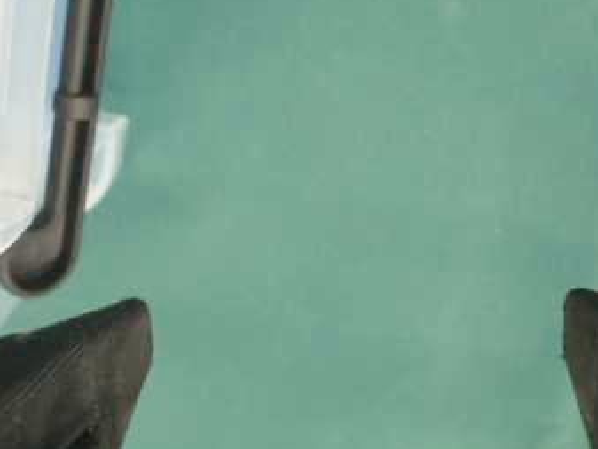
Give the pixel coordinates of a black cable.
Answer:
[84, 61]

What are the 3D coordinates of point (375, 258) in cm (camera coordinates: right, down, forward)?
(2.5, 1.1, 37.9)

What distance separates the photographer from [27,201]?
8.50 inches

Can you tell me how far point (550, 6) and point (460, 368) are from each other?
0.12m

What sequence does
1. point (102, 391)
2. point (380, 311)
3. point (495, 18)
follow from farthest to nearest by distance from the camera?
point (380, 311)
point (495, 18)
point (102, 391)

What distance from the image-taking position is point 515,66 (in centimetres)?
35.3

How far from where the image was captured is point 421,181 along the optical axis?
36.9cm

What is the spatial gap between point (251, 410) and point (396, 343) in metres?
0.06

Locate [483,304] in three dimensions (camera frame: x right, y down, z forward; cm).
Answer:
(6.1, 2.6, 38.0)

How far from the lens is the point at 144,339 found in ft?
0.53

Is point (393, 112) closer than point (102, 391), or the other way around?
point (102, 391)

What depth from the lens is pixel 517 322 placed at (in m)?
0.38

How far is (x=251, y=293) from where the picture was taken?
38.8cm

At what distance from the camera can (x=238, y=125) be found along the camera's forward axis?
1.211ft

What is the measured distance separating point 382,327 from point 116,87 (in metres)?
0.12

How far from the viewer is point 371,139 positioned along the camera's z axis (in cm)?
36.6

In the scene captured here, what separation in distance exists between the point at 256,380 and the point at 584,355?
260 millimetres
